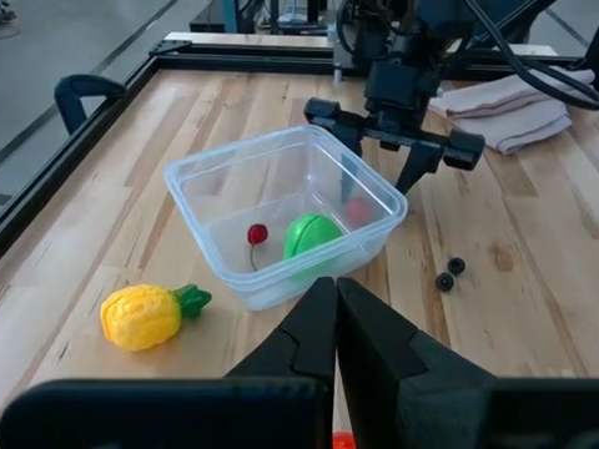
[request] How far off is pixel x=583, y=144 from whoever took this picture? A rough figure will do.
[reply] 52 centimetres or so.
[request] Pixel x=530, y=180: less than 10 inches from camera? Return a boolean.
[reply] false
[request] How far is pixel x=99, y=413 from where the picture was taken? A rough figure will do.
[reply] The depth is 3 centimetres.
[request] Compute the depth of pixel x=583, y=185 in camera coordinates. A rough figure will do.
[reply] Approximately 46 centimetres.
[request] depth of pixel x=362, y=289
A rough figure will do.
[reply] Approximately 10 centimetres.
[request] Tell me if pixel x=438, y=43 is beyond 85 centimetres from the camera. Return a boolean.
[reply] false
